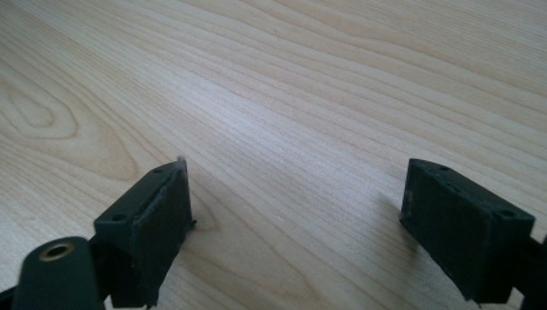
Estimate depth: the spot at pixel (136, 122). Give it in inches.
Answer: 6.2in.
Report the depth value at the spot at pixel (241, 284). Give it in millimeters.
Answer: 121mm.
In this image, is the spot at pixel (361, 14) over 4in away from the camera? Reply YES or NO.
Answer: YES.
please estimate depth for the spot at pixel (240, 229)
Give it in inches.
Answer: 5.2in.
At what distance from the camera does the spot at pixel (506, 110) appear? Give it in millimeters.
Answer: 147mm.
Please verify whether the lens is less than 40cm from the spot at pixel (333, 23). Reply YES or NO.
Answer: YES.
